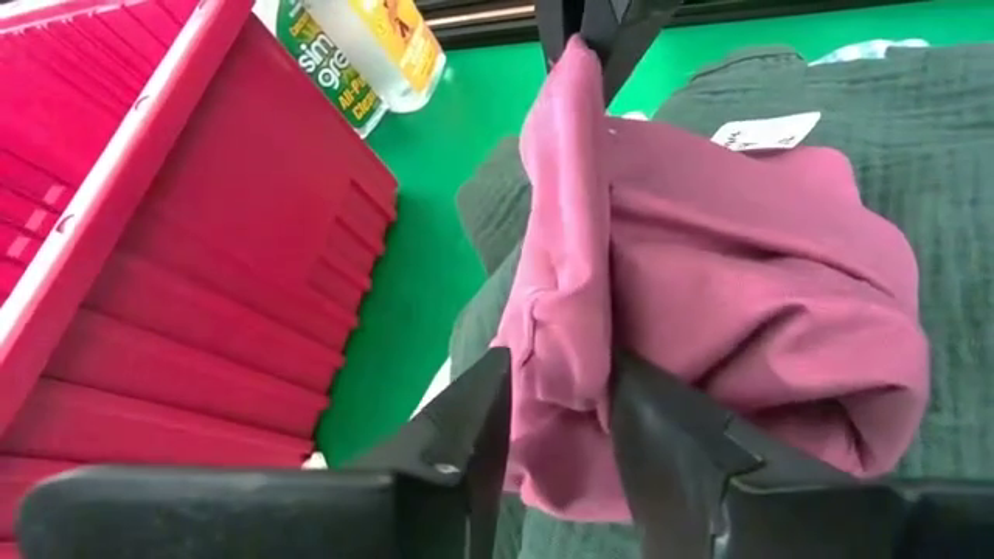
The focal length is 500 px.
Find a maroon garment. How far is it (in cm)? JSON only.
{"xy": [699, 238], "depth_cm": 11.0}
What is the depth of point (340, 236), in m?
0.368
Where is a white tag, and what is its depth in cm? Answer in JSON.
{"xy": [788, 124], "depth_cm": 19.1}
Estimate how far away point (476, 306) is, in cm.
19.8
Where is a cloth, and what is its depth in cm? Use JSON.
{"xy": [906, 103], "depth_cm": 18.5}
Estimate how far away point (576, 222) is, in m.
0.101
